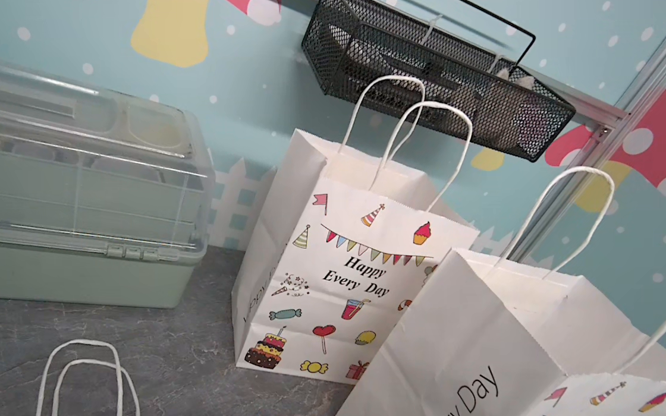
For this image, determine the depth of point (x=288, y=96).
about 658 millimetres
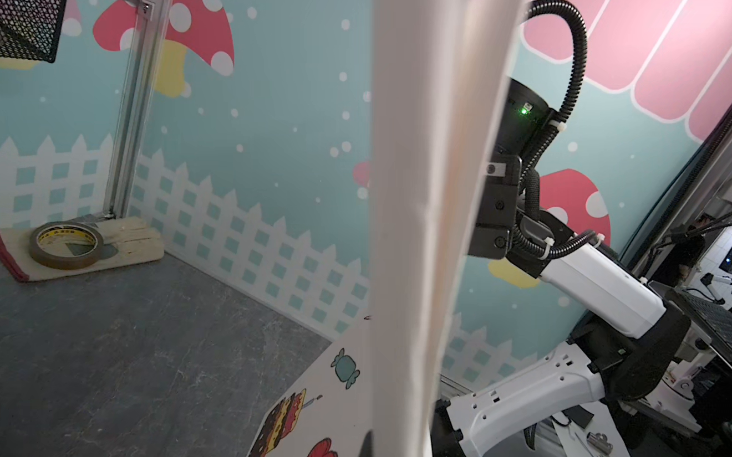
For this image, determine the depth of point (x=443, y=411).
about 487 millimetres
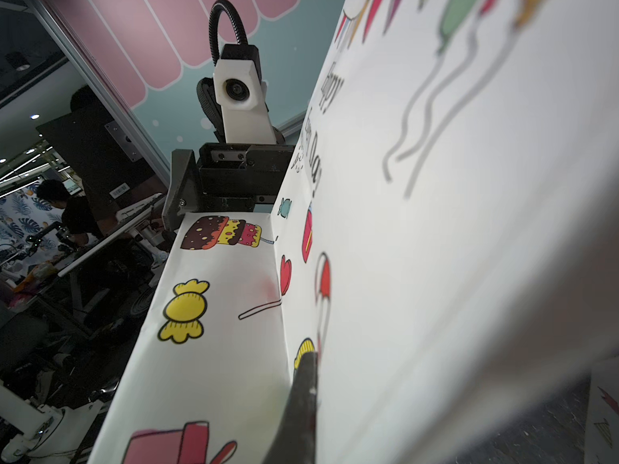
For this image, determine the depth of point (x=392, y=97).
about 63 millimetres
